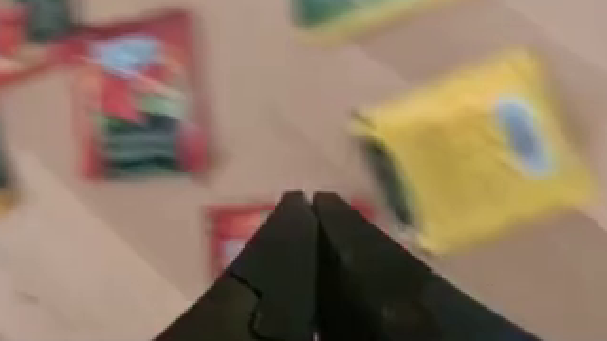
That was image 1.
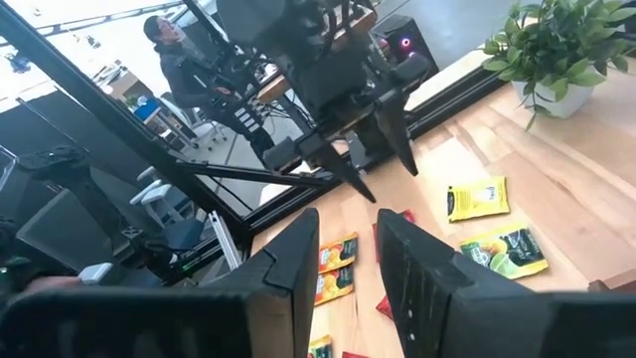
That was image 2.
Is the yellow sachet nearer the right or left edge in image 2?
right
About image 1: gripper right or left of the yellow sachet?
left
